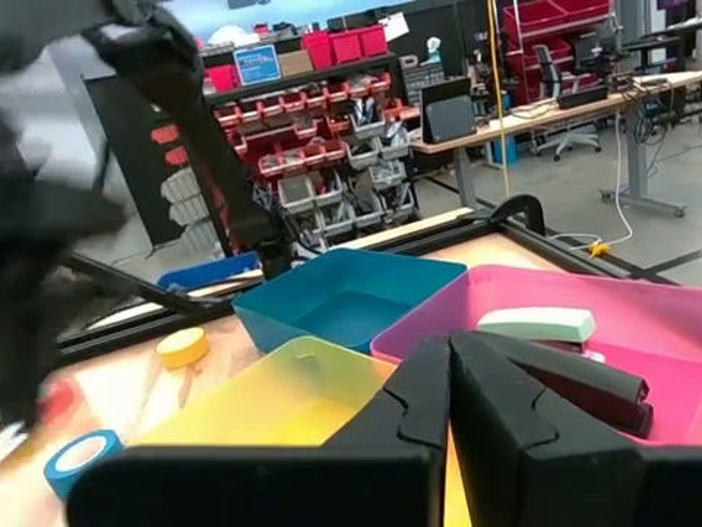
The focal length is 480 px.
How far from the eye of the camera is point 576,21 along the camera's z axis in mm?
4254

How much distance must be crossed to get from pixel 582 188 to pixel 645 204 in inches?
26.83

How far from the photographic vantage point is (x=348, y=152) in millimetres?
2333

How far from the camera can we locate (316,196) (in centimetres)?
231.2

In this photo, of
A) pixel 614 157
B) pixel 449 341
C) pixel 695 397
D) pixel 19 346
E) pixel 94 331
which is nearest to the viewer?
pixel 449 341

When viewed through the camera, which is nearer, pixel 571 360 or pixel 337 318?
pixel 571 360

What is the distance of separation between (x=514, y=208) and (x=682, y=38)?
493.1 centimetres

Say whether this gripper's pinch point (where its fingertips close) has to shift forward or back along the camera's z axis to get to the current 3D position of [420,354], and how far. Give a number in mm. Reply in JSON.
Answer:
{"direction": "back", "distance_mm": 19}

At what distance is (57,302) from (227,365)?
33.9 cm

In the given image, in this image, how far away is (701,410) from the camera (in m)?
0.264

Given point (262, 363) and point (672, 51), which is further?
point (672, 51)

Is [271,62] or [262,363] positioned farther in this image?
[271,62]

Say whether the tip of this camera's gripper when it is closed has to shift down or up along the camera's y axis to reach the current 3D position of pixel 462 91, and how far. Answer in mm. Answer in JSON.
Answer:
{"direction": "up", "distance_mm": 847}

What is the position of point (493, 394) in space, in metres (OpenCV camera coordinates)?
(0.022, 0.020, 0.070)

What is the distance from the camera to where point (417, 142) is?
2.363 metres

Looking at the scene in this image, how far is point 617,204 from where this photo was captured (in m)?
2.891

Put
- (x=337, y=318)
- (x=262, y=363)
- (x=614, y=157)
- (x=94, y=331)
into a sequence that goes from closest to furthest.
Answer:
(x=262, y=363) < (x=337, y=318) < (x=94, y=331) < (x=614, y=157)

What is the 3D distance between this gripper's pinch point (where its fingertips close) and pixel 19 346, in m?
0.247

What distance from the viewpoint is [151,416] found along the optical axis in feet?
1.776

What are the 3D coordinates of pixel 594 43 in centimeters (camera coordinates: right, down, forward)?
(216.4, -196.1, 401.2)

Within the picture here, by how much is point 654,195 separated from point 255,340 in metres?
3.140

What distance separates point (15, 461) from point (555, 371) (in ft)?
1.823

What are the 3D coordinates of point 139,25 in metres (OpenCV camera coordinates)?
(-0.213, -0.242, 0.505)

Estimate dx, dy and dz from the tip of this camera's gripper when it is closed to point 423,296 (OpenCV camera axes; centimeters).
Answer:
(7.1, 2.2, 48.9)

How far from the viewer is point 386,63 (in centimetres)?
226.7

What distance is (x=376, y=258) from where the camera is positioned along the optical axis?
64.5cm

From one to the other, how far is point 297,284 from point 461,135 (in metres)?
1.856
